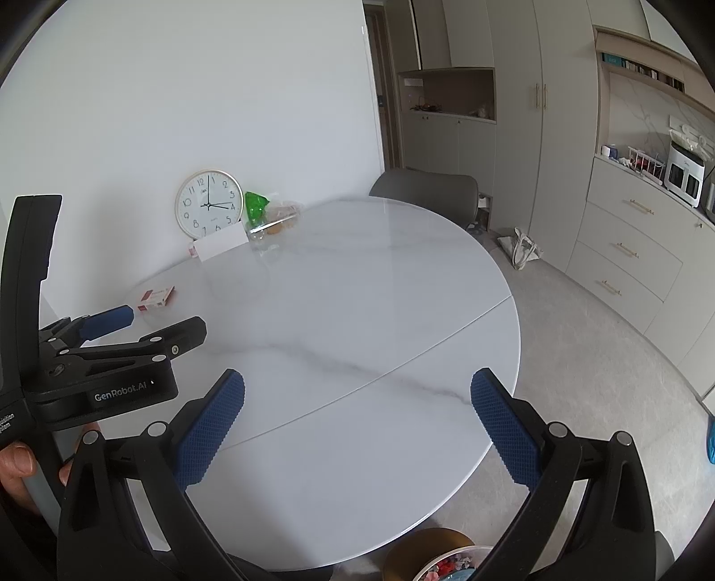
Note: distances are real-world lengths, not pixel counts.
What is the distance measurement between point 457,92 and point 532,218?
1.360 meters

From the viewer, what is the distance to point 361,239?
82.3cm

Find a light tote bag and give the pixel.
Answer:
(521, 248)

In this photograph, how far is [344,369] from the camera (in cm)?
48.7

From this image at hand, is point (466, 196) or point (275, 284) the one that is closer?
point (275, 284)

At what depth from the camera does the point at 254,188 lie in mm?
918

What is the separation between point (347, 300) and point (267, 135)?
0.683 metres

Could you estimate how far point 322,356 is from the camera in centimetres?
51.4

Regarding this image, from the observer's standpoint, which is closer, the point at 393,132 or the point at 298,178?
the point at 298,178

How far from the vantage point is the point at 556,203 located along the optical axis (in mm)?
1450

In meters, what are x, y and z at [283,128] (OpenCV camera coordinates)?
(-0.263, -0.603, 0.844)

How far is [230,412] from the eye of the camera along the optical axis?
0.095 meters

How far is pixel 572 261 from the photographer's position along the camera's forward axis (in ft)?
4.951

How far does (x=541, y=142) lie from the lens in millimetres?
1318

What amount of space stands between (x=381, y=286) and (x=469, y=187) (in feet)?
1.967

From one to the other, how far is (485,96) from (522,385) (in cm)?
218.9

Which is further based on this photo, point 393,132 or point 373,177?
point 393,132

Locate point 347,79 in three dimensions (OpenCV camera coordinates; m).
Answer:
(-0.035, -0.836, 0.835)

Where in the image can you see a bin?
[439, 557]
